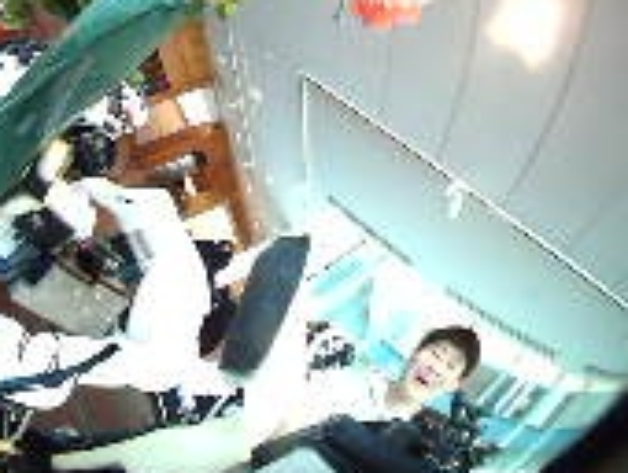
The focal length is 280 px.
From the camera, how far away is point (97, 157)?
6.68 inches

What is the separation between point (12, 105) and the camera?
0.213ft

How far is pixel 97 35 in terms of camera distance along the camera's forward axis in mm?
60

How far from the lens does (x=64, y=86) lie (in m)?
0.070

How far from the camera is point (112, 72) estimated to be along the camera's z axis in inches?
3.08

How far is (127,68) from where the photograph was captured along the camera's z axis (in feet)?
0.264
